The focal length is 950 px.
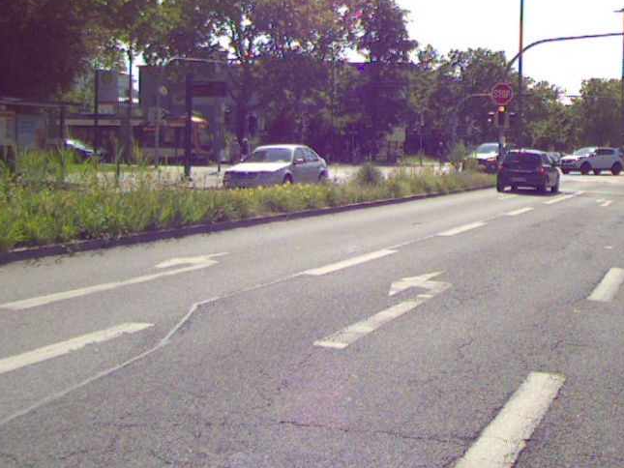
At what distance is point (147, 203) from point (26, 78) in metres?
27.5

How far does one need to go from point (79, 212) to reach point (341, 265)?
3517 millimetres

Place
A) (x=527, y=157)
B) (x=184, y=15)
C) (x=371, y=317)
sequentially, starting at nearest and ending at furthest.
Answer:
(x=371, y=317) < (x=527, y=157) < (x=184, y=15)

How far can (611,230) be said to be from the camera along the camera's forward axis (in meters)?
16.7

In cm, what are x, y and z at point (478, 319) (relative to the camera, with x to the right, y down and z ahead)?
(136, 66, 776)

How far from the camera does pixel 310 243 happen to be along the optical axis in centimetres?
1300

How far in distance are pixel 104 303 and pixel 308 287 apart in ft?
6.98

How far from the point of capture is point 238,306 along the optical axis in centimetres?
810

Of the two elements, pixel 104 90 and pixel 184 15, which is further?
pixel 184 15

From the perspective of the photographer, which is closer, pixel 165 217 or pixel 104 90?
pixel 165 217

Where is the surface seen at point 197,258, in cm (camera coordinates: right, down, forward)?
(-130, 26, 1106)

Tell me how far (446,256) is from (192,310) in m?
5.17

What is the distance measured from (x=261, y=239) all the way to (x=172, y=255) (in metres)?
2.24

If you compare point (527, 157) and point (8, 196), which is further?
point (527, 157)

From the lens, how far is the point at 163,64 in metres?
78.9

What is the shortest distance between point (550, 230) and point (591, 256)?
355cm

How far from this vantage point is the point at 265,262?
10813mm

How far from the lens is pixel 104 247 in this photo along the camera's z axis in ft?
38.3

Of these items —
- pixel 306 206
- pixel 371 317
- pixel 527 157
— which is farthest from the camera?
pixel 527 157

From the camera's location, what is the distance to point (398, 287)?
9.40 meters

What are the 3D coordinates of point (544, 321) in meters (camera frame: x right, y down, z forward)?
(1.94, 0.70, 7.94)

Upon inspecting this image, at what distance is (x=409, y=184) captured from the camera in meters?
25.9

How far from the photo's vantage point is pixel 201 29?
78.3m
